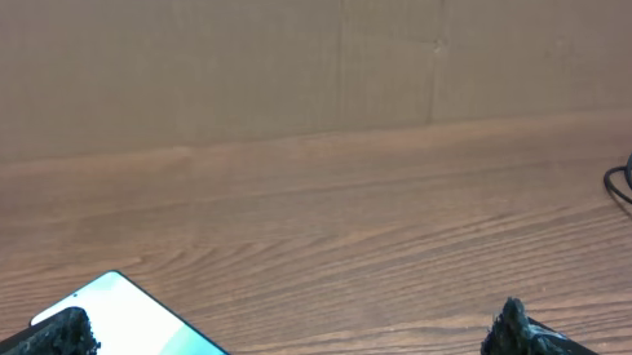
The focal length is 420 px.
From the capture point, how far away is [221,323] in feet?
1.020

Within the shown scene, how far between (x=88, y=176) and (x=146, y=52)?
0.177 meters

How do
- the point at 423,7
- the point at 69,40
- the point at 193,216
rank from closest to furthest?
the point at 193,216
the point at 69,40
the point at 423,7

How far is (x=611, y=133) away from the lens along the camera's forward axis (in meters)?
0.618

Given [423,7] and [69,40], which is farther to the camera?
[423,7]

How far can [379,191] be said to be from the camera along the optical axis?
0.476m

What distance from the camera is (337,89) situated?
615 mm

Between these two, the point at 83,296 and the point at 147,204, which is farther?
the point at 147,204

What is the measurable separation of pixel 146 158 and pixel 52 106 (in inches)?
5.63

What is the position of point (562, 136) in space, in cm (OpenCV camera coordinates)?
(35.2, -5.9, 61.1)

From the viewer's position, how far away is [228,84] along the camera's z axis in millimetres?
582

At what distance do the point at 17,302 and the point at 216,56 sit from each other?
37.1 centimetres

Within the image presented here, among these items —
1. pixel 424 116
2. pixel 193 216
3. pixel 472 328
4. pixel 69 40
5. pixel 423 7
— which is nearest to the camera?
pixel 472 328

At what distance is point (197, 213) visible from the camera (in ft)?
1.446

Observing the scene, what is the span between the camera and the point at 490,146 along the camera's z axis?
583mm

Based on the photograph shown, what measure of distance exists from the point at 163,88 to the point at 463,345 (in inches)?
18.79

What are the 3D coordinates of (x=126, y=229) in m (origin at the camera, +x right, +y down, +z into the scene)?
(-0.193, 0.052, 0.416)

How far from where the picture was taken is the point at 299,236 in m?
0.403

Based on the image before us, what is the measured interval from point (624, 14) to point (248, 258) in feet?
2.205

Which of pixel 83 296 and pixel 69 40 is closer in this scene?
pixel 83 296

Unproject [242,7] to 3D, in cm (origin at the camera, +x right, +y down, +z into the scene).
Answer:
(-9.6, -22.1, 54.3)

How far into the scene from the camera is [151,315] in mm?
306

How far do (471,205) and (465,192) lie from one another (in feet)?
0.091
